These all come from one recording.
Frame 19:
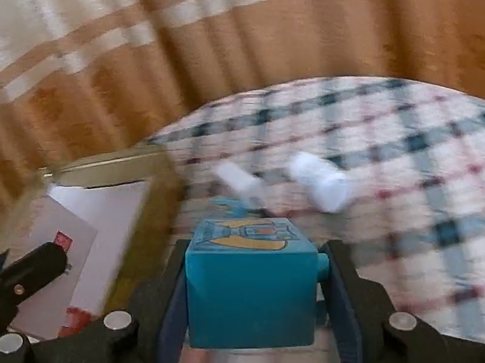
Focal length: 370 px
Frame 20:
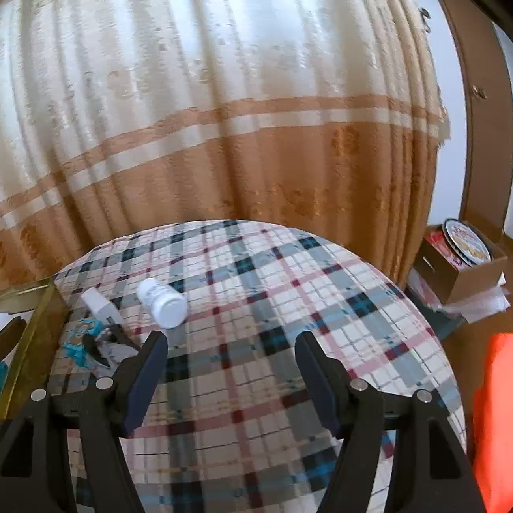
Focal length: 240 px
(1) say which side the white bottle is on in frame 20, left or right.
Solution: Left
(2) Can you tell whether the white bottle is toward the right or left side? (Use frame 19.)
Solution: Right
